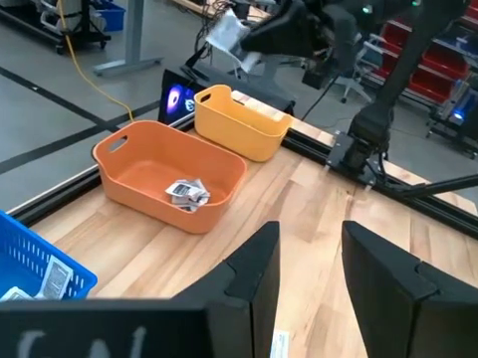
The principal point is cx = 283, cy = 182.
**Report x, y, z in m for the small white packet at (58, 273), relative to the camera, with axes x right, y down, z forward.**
(-0.238, 0.098, 0.338)

